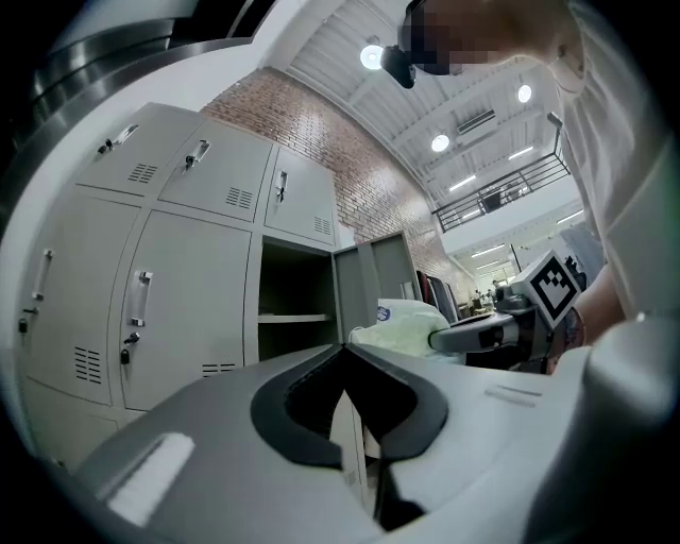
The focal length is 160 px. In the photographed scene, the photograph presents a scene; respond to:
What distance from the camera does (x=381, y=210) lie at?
1.995 meters

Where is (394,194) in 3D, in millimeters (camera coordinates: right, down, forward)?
(959, -1333, 2616)

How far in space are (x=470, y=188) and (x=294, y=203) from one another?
6.567 metres

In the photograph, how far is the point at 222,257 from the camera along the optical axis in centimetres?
32.2

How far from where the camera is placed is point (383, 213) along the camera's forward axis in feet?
6.554

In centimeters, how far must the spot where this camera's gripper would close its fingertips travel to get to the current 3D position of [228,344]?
31.0

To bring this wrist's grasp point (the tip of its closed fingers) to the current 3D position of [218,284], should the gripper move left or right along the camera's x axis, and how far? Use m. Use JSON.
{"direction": "left", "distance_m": 0.275}

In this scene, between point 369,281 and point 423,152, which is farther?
point 423,152

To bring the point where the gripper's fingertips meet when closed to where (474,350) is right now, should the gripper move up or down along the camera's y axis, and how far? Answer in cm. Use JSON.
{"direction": "down", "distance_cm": 3.6}

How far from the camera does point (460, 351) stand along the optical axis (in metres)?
0.148

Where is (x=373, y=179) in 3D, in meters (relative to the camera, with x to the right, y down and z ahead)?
(0.495, -1.375, 2.207)

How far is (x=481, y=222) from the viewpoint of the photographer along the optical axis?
3.357 m

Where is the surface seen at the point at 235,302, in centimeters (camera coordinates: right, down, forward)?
(-23.3, 7.2, 31.4)

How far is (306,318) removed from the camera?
1.532 ft

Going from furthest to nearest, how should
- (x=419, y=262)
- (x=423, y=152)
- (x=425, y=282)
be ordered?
(x=423, y=152), (x=419, y=262), (x=425, y=282)

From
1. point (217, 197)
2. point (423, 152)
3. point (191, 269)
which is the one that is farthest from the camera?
point (423, 152)

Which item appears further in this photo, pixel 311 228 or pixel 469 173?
pixel 469 173

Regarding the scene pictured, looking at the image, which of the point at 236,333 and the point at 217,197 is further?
the point at 217,197

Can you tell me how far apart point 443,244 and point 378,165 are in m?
2.871

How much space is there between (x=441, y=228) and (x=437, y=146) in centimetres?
239.4

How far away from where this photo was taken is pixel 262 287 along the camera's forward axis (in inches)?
27.07

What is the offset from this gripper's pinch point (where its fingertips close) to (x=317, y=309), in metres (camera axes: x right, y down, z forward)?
(-0.098, 0.100, 0.490)

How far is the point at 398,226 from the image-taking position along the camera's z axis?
221.3 centimetres

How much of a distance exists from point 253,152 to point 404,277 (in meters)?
0.668

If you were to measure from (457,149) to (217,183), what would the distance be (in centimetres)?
643.7

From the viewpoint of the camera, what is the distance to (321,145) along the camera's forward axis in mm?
1576

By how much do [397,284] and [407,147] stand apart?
535.7cm
